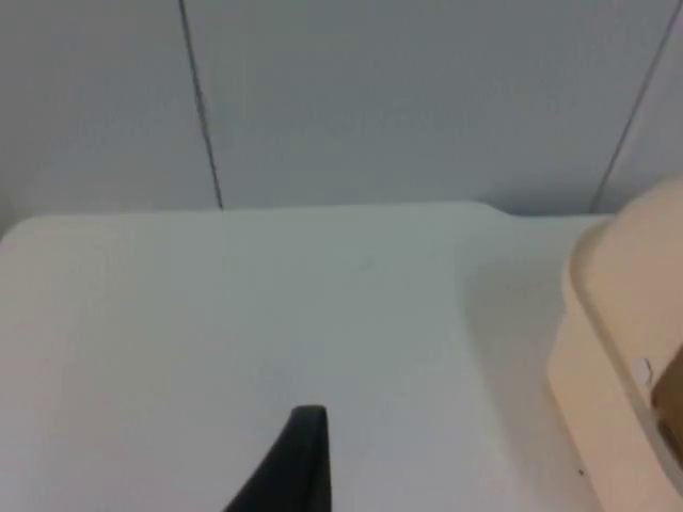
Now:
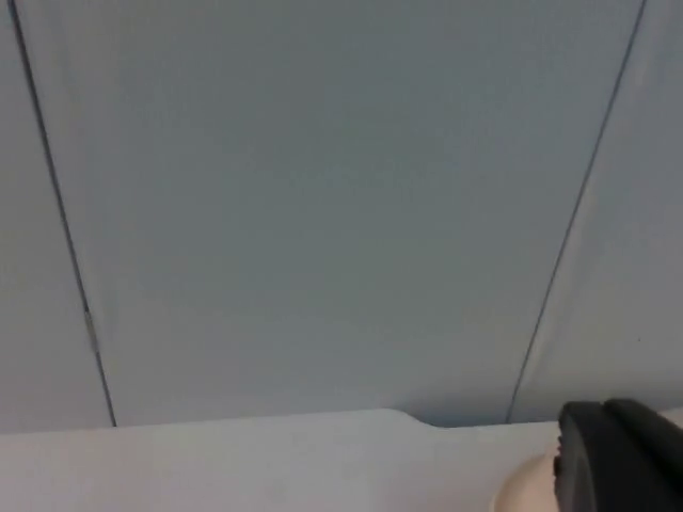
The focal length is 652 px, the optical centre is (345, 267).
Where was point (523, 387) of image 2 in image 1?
[609, 178]
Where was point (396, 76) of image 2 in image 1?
out of view
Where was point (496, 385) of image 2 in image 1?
[582, 175]
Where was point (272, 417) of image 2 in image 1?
[363, 204]
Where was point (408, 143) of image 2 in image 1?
out of view
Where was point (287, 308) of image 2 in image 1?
[379, 87]
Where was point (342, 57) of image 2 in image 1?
out of view
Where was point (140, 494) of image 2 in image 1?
[248, 260]
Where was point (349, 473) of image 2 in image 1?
[434, 250]
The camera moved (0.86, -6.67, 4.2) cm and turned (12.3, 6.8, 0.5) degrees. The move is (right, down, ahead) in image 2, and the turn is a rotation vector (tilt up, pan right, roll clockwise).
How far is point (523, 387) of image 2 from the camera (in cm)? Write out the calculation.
Same point in image 1: (609, 178)
Lens distortion: small
Without the rotation = (609, 178) rotated by (-12.3, -6.8, -0.5) degrees = (521, 318)
Parallax in y = 318 − 387 = -69 px
Pixels from centre = 318 − 267 = 51 px
Depth = (focal length × move down − pixels from centre × move ahead) / parallax = (652 × (-6.67) − 51 × 4.2) / (-69) = (-4348.84 − 214.2) / (-69) = -4563.04 / (-69) = 66.1 cm
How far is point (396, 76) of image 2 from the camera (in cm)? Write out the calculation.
Same point in image 1: out of view, so can't triangulate
Estimated depth ≈ 43.5 cm
